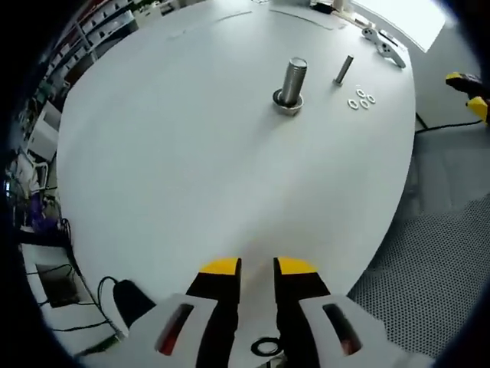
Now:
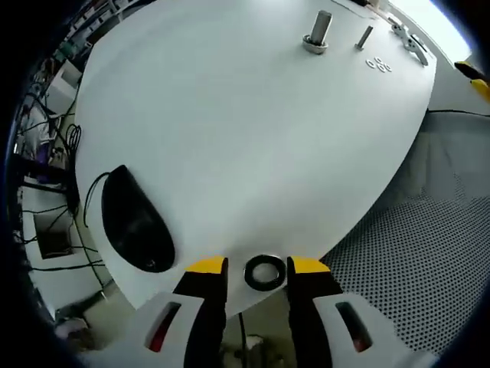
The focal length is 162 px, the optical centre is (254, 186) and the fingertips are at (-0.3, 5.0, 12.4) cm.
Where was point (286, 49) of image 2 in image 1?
[259, 115]
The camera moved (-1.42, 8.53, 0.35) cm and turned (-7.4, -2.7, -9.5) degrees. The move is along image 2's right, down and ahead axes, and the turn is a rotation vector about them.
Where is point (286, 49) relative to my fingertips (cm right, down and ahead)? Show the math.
Match in image 1: (259, 115)
Lens distortion: too large to triangulate
Estimated depth: about 15.6 cm
Right of the camera: about 4.3 cm
Down from the camera: about -18.3 cm
Offset = (right, down, depth) - fingertips = (4.3, -18.3, 15.6) - (-0.3, 5.0, 12.4) = (4.6, -23.3, 3.2) cm
Would closing now pinch that exact spot? no
